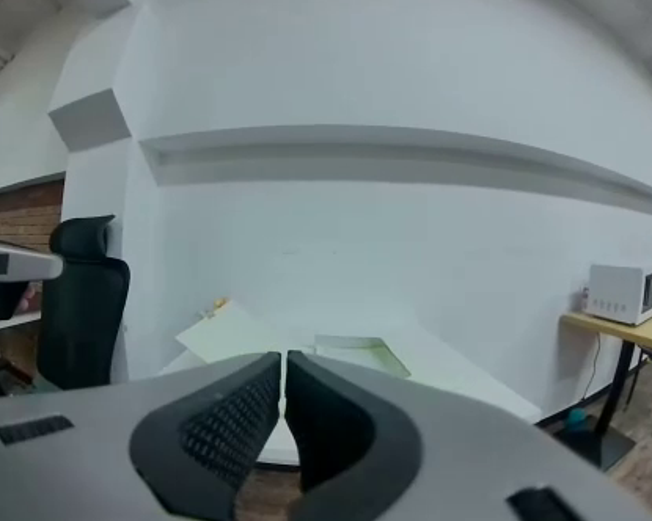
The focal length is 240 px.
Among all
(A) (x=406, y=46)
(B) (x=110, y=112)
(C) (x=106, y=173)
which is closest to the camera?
(B) (x=110, y=112)

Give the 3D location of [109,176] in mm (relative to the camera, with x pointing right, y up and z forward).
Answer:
(-836, 317, 660)

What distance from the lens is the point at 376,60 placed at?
0.74m

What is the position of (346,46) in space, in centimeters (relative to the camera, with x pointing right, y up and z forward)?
(10.8, 83.0, 72.5)

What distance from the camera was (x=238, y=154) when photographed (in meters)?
0.88

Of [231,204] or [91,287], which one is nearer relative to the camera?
[91,287]

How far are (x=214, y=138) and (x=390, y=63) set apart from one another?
2.472ft

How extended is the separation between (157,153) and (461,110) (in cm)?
127.9

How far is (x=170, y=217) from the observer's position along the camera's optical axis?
0.87 m

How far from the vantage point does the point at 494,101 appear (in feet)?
2.56

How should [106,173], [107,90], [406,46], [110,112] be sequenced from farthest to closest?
[406,46], [106,173], [110,112], [107,90]

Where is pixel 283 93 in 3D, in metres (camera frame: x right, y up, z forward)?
(-0.137, 0.595, 0.716)

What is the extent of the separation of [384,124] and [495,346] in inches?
42.33

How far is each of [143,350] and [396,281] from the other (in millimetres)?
1079

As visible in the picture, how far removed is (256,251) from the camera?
0.90 metres

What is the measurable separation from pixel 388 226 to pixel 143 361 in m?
1.16

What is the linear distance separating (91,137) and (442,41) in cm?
157.1

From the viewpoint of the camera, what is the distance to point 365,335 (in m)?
0.94

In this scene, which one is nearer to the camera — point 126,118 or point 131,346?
point 126,118

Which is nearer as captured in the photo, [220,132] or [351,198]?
[220,132]

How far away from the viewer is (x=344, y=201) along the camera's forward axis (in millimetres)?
916

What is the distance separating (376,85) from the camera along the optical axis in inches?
29.11

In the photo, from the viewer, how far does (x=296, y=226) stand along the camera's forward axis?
90.7 cm
